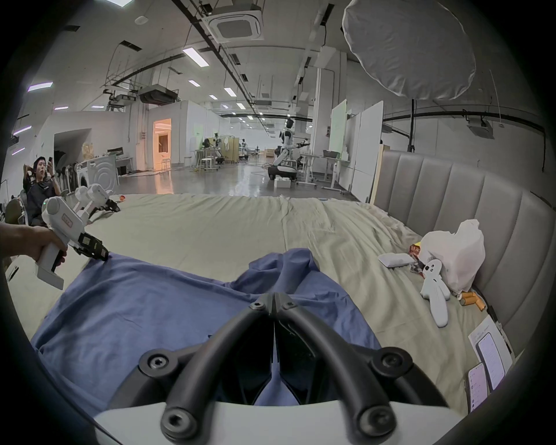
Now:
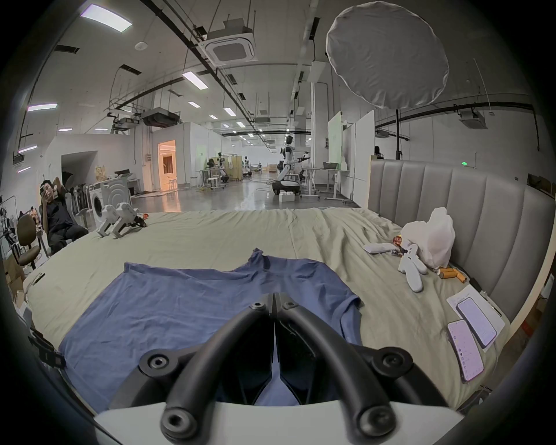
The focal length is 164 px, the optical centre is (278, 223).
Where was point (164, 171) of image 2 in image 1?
[159, 150]
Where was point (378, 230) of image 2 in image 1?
[391, 234]
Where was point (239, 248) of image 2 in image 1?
[213, 249]
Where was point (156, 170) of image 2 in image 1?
[150, 149]
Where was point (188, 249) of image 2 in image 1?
[151, 245]
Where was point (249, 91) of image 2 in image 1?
[252, 73]
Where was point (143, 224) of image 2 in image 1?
[116, 208]
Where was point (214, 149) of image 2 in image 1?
[211, 129]
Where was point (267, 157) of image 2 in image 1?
[266, 141]
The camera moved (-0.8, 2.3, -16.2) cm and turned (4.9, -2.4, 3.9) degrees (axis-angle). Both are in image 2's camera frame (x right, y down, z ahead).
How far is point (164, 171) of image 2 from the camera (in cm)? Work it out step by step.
Same point in image 1: (159, 150)
Lens distortion: too large to triangulate
Estimated depth ≈ 616.8 cm
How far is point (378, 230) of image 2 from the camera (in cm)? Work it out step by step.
Same point in image 1: (391, 234)
Lens distortion: too large to triangulate
Estimated depth ≈ 67.6 cm
